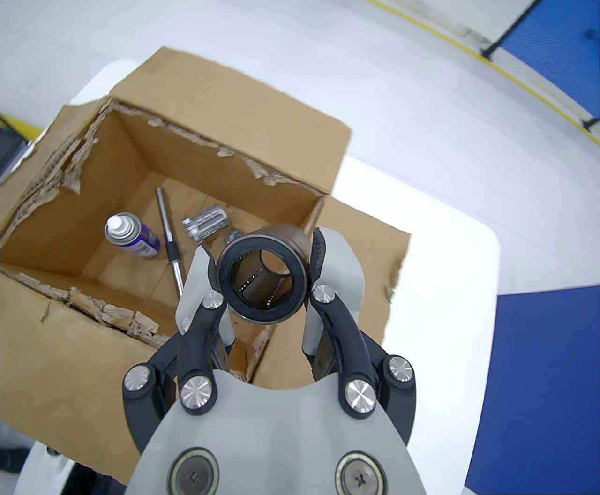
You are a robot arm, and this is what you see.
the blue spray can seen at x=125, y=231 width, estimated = 4.0 cm
